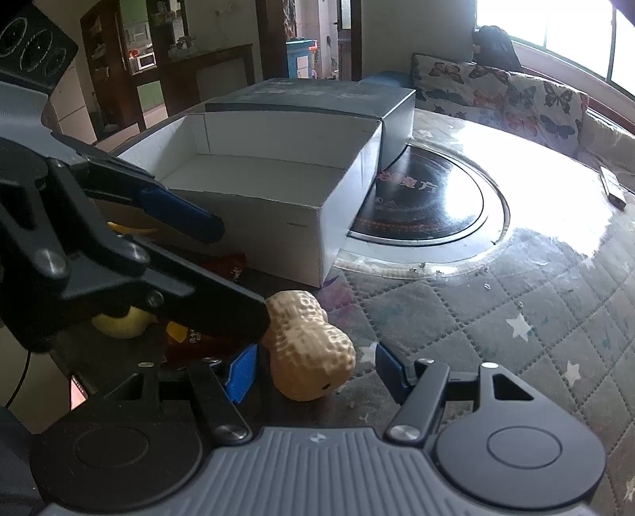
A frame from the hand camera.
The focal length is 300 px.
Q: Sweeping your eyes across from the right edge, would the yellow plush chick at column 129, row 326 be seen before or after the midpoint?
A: After
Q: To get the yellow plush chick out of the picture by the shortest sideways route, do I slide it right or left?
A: Left
